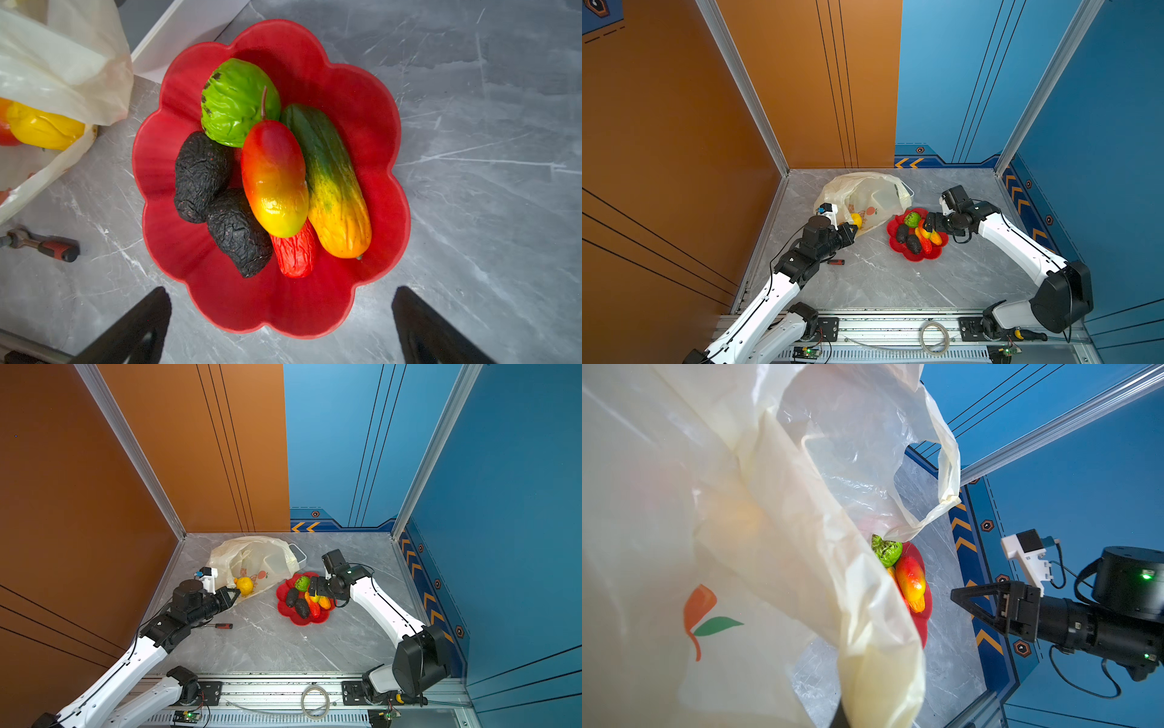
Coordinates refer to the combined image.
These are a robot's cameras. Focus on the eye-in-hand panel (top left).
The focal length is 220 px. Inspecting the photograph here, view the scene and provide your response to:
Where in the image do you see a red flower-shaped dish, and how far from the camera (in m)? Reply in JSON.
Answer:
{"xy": [369, 81], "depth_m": 0.159}

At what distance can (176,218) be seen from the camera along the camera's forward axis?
9.38 inches

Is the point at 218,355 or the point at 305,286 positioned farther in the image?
the point at 218,355

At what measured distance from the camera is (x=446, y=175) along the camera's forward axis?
0.653 ft

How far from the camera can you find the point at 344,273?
19.1cm

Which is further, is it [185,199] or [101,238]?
[101,238]

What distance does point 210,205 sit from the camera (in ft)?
0.660

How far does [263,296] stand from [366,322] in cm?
10.6

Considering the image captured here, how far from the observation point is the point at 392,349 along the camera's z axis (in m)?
0.228

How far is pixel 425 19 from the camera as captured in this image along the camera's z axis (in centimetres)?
18.9

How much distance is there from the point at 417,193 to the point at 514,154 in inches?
3.03

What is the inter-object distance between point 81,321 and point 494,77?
0.585 meters

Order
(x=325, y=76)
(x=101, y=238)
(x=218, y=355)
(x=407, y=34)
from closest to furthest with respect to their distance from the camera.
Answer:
(x=325, y=76) < (x=407, y=34) < (x=218, y=355) < (x=101, y=238)

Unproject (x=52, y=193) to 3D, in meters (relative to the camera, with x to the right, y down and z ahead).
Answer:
(-0.365, 0.015, 0.328)

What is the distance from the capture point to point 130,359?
2.98 inches

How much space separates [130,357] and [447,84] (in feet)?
0.845

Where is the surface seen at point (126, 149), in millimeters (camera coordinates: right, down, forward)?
(-217, -40, 284)

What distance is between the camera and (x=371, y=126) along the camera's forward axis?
17.5cm
